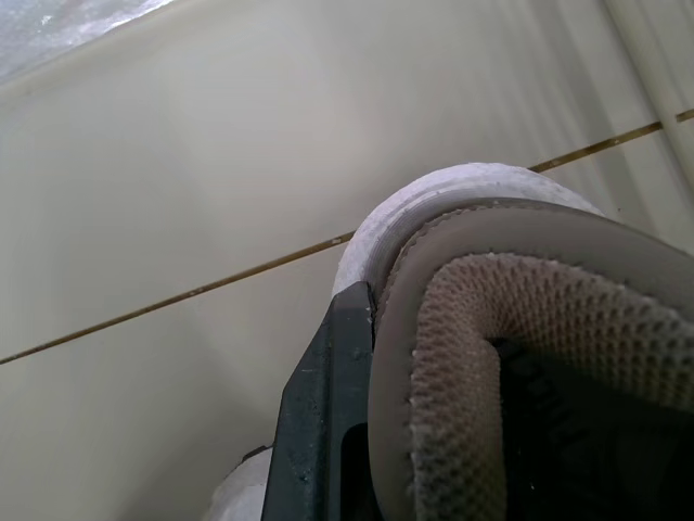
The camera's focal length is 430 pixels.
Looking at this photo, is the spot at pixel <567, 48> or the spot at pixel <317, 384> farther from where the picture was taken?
The spot at pixel <567, 48>.
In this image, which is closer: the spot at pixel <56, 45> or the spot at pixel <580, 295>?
The spot at pixel <580, 295>.
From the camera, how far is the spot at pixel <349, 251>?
About 0.107 m.
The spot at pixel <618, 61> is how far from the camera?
About 0.122 m.
